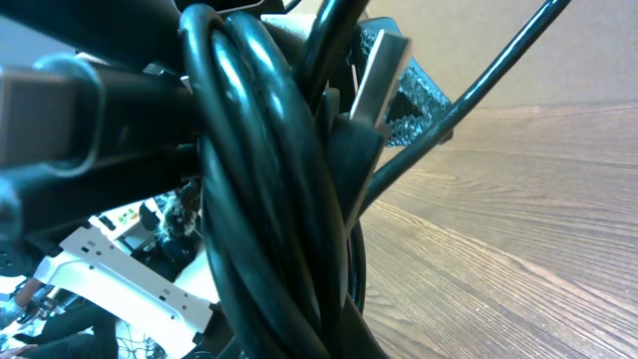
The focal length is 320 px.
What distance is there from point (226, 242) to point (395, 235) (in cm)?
58.4

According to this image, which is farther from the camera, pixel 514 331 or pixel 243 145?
pixel 514 331

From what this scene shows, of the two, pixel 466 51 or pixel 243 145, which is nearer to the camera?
pixel 243 145

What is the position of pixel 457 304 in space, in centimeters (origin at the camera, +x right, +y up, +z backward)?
(18.9, -17.0, -43.2)

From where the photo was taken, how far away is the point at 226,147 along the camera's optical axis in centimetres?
7.2

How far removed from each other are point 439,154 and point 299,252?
2.504 ft

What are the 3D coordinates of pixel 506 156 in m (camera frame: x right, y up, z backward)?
(0.367, 0.042, -0.622)

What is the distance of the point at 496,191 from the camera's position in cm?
55.9

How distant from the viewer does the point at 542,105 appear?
68.9 centimetres

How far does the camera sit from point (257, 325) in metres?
0.067

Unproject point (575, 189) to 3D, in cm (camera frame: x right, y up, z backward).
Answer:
(38.1, -1.8, -47.2)

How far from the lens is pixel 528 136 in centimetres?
63.6

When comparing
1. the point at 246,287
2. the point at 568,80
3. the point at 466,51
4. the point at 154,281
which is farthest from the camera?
the point at 466,51

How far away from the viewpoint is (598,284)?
35.6cm

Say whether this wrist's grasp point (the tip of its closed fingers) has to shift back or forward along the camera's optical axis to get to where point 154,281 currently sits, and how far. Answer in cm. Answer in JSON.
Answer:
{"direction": "forward", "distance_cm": 31.7}

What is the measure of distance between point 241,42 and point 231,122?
0.022 meters

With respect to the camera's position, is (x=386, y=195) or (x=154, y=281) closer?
(x=154, y=281)

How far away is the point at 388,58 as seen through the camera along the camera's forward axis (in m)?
0.085

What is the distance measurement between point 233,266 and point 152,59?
0.054 metres

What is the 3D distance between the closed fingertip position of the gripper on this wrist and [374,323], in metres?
0.435

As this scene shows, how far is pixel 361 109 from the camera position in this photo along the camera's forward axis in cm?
8.6

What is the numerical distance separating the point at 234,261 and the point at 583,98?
77.5 cm

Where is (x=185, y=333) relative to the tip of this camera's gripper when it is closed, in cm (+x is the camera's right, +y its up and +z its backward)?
(-16.4, -16.1, -30.9)

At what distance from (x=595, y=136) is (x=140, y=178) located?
689 millimetres

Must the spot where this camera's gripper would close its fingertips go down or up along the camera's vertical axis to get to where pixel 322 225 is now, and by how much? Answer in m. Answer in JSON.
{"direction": "up", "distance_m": 0.024}

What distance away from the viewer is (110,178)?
2.59 inches

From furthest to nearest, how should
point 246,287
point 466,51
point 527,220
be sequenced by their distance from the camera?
point 466,51 → point 527,220 → point 246,287
